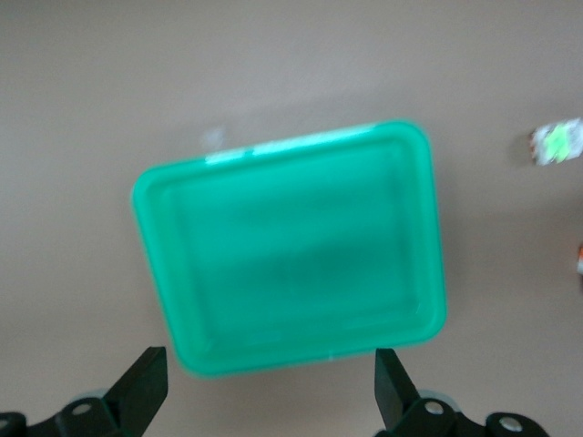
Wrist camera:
depth to the spot at 407,365 (inches): 18.7
the green tray at pixel 156,274 → the spot at 407,365 length (inches): 13.6
the green tray at pixel 156,274 camera depth (inches): 15.7
depth at the spot at 35,352 (inches): 18.7
closest to lens, the spot at 105,55 or the spot at 103,271: spot at 105,55
lens-to-spot at 567,32 distance (inches): 14.8
the spot at 103,271 / the spot at 567,32 distance (inches): 23.7
